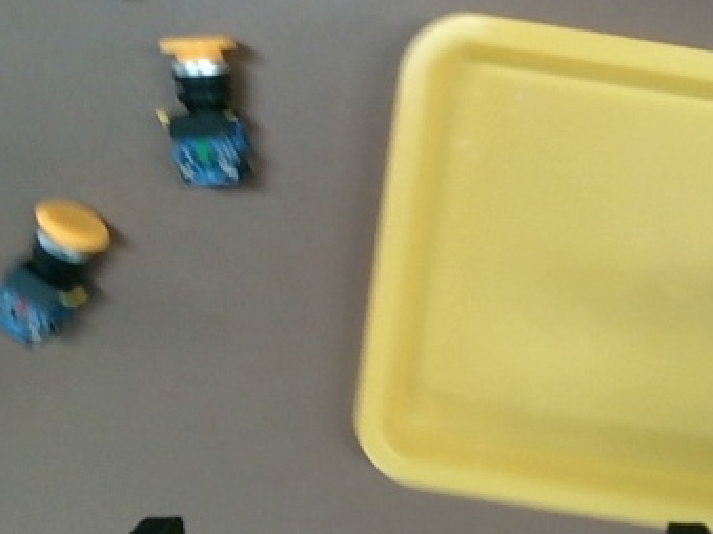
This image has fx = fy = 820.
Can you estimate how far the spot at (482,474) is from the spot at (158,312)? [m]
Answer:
0.215 meters
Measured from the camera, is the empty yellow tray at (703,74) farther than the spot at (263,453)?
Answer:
no
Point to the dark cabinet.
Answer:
not in frame
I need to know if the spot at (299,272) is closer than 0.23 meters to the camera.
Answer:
no
